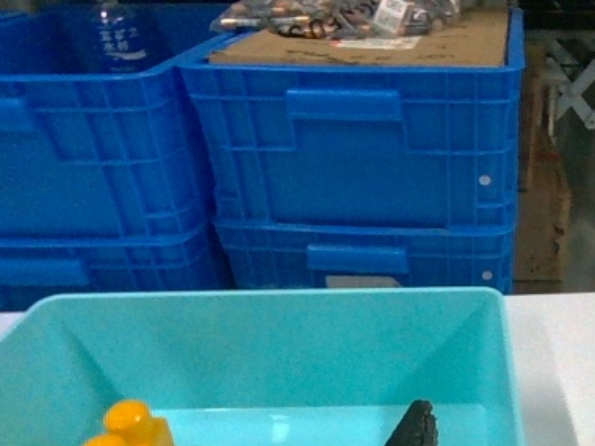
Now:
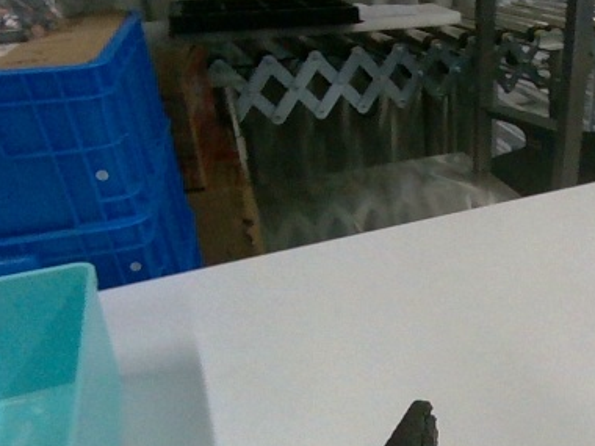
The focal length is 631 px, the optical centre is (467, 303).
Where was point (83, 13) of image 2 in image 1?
[471, 8]
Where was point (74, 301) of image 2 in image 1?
[472, 323]
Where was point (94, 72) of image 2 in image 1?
[509, 77]
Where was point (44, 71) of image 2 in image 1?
[467, 71]
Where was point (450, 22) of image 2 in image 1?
out of view
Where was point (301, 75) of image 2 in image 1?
out of view
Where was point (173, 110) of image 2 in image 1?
[518, 109]
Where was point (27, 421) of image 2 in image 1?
hidden
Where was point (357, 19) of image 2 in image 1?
out of view
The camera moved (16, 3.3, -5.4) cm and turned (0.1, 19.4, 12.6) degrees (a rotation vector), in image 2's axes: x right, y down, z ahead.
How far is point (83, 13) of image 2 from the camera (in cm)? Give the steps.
Match in image 1: (471, 8)
Lens distortion: small
Without the rotation = (471, 8) rotated by (-0.1, -19.4, -12.6) degrees = (179, 18)
Disparity in x = 179 − 83 = 96 px
Pixels from centre = 179 − 467 = -288 px
Depth = (focal length × move right − pixels from centre × move ahead) / disparity = (631 × 16 − (-288) × (-5.4)) / 96 = (10096 − 1555.2) / 96 = 8540.8 / 96 = 89.0 cm
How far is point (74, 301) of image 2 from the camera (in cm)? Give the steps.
Match in image 1: (472, 323)
Lens distortion: small
Without the rotation = (472, 323) rotated by (-0.1, -19.4, -12.6) degrees = (257, 348)
Disparity in x = 257 − 74 = 183 px
Pixels from centre = 257 − 467 = -210 px
Depth = (focal length × move right − pixels from centre × move ahead) / disparity = (631 × 16 − (-210) × (-5.4)) / 183 = (10096 − 1134) / 183 = 8962 / 183 = 49.0 cm
